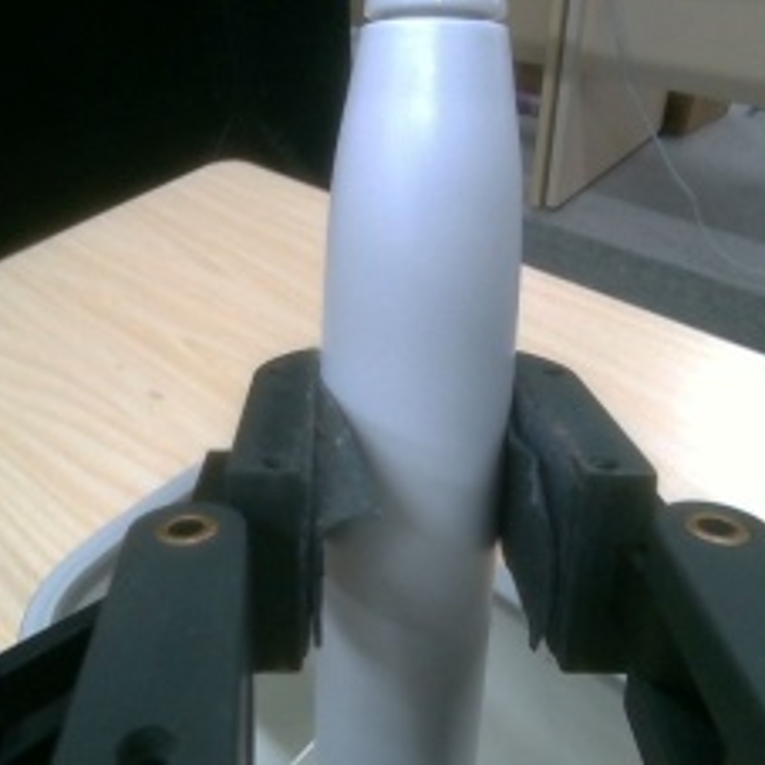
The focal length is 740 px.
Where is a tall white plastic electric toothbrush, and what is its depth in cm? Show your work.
Pixel: (422, 261)
Edge pixels: (325, 355), (514, 366)
Span in the image = sqrt((514 - 325)^2 + (366 - 355)^2) = 189 px
Real span: about 2.3 cm
Depth = focal length * real span / span in the image = 740 * 2.3 / 189 = 9.0 cm
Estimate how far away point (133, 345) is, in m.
0.387
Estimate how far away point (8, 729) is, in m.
0.061
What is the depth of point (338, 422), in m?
0.089
